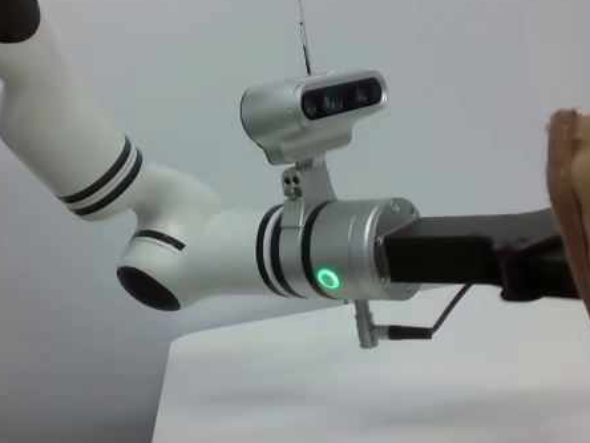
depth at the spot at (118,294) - 0.840 m
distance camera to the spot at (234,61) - 0.810 m
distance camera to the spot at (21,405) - 0.851 m
